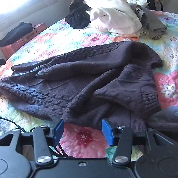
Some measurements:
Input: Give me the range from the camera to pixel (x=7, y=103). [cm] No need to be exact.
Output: 45
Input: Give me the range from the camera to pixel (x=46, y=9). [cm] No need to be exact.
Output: 133
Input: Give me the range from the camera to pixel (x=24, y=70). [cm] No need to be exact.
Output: 59
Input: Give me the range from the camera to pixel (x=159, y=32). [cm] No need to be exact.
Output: 55
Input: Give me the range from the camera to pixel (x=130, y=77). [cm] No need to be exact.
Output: 37
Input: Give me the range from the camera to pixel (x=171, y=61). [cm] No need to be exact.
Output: 42
